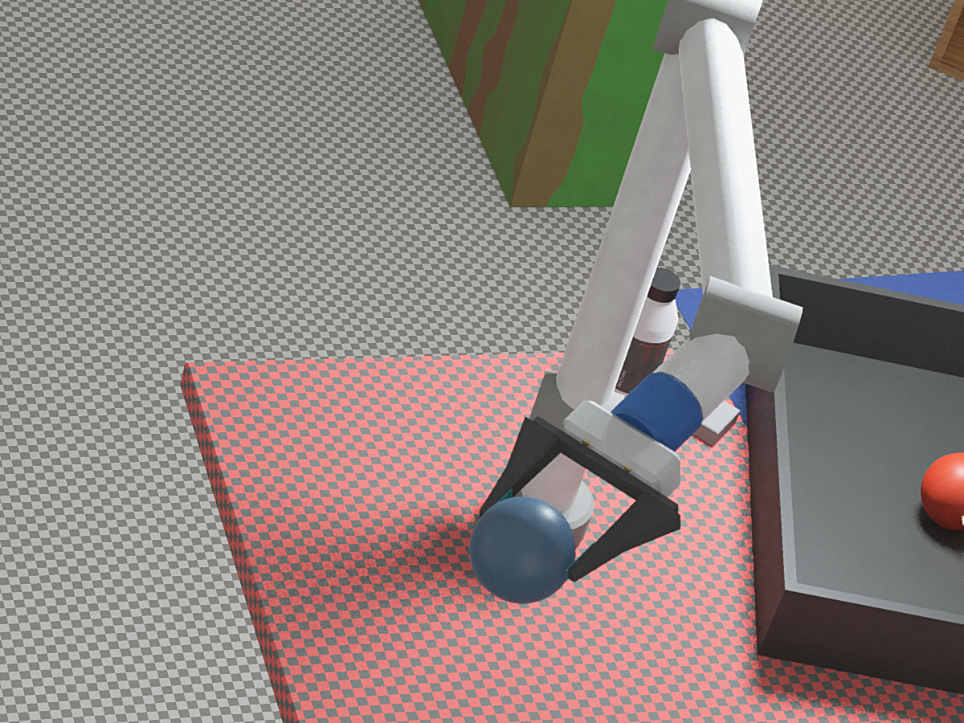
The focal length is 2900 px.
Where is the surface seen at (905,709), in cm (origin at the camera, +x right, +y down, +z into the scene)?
(33.1, 27.2, 226.8)

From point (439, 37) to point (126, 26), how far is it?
448 millimetres

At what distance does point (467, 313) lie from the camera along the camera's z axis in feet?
12.189

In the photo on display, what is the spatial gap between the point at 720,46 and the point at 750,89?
7.228ft

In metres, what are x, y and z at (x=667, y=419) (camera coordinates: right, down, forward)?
(0.118, 0.037, 1.848)

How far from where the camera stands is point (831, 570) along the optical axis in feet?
7.751

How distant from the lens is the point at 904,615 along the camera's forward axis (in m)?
2.240

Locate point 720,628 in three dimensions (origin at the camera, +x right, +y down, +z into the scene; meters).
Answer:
(0.188, 0.211, 2.288)

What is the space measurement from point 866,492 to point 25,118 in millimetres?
1700

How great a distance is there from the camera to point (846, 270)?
156.28 inches

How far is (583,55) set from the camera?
3747 millimetres

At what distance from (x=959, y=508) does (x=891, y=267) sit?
163.2 cm

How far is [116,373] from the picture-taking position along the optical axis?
3.480 metres

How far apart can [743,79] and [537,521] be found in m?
0.429

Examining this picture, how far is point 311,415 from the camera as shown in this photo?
2364 mm

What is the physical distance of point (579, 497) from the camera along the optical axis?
2312mm

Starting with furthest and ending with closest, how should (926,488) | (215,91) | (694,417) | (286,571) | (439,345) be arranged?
1. (215,91)
2. (439,345)
3. (926,488)
4. (286,571)
5. (694,417)

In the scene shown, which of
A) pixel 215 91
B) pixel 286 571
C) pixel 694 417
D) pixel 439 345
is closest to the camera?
pixel 694 417

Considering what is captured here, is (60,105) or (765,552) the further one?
(60,105)

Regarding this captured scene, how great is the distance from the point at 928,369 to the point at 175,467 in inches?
43.46

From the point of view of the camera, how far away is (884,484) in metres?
2.458

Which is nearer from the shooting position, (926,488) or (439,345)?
(926,488)

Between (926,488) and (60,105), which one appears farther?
(60,105)
